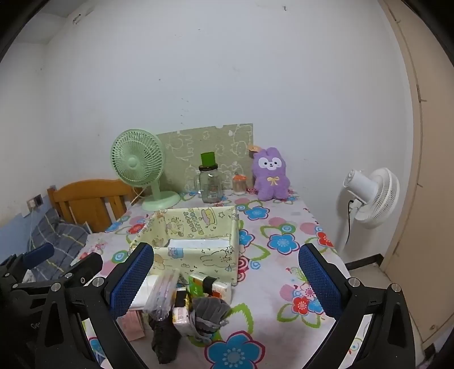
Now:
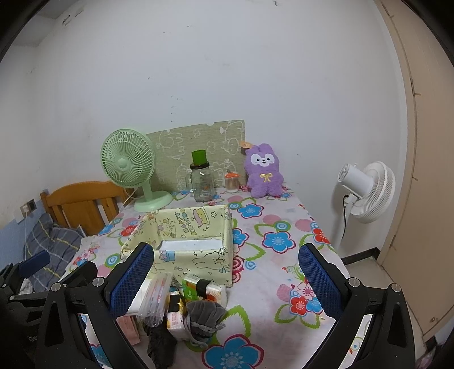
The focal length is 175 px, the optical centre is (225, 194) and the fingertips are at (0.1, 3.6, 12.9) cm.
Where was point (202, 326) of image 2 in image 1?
[206, 321]
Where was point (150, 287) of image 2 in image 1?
[157, 283]
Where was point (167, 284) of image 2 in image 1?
[174, 280]
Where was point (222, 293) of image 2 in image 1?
[228, 290]
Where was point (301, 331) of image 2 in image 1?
[302, 330]
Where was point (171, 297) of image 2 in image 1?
[178, 292]
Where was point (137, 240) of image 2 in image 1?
[145, 237]
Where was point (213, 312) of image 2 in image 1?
[218, 308]
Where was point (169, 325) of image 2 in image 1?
[174, 319]
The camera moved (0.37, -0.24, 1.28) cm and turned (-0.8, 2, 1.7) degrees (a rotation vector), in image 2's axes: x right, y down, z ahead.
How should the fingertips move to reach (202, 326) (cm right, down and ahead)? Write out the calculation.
Same point in image 1: (206, 321)
Lens distortion: too large to triangulate
Depth by eye ≈ 19.0 cm
Right of the camera ≈ -3.2 cm
Down from the camera ≈ 18.3 cm
From the fingertips = (right, down, depth) - fingertips = (-3.2, 18.3, 19.0) - (0.1, 3.6, 12.9) = (-3.3, 14.7, 6.1) cm
Between the fingers? no
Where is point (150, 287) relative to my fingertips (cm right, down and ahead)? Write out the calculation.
Same point in image 1: (157, 283)
Lens distortion: too large to triangulate
Depth by eye ≈ 23.2 cm
Right of the camera ≈ -12.0 cm
Down from the camera ≈ 14.9 cm
From the fingertips = (right, down, depth) - fingertips = (-12.0, 14.9, 23.2) - (0.1, 3.6, 12.9) = (-12.1, 11.3, 10.3) cm
Between the fingers? no
